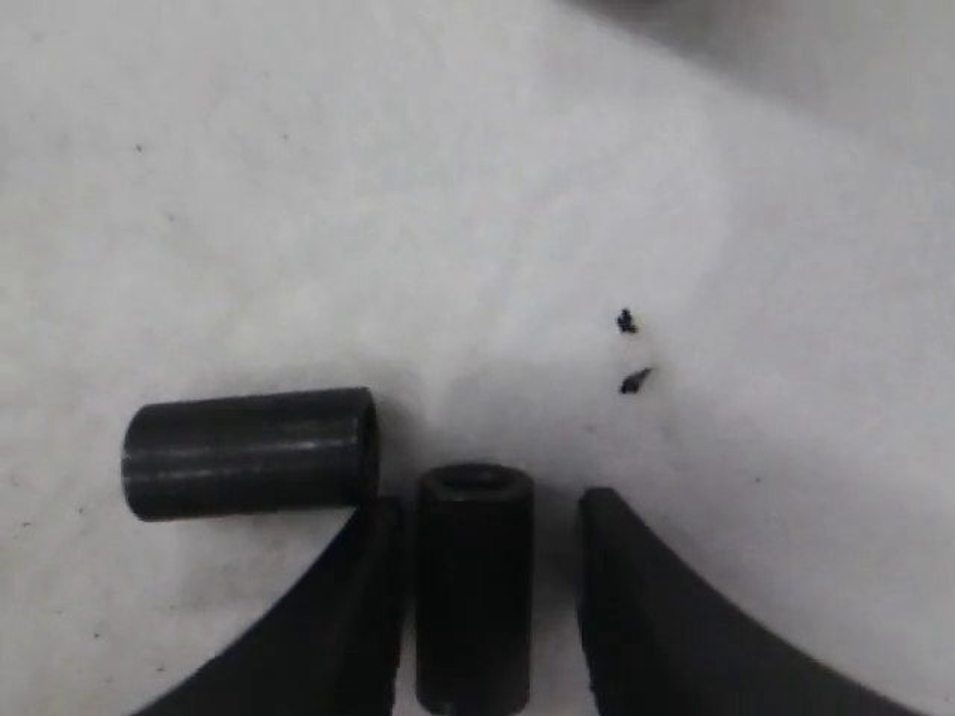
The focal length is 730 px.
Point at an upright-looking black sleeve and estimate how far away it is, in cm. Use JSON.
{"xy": [473, 581], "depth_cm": 10.4}
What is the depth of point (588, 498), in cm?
11.3
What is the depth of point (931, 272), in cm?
11.7
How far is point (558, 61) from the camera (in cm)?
11.4
